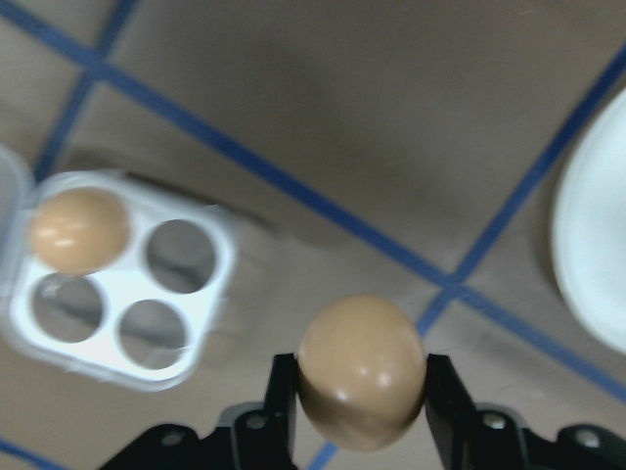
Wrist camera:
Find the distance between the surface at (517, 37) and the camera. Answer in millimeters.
237 mm
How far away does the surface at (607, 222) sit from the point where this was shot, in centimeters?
26.2 cm
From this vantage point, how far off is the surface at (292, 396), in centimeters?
13.1 cm
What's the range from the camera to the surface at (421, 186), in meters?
0.255 m
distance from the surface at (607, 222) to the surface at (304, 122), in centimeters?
18.4 cm
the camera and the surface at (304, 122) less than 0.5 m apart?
yes
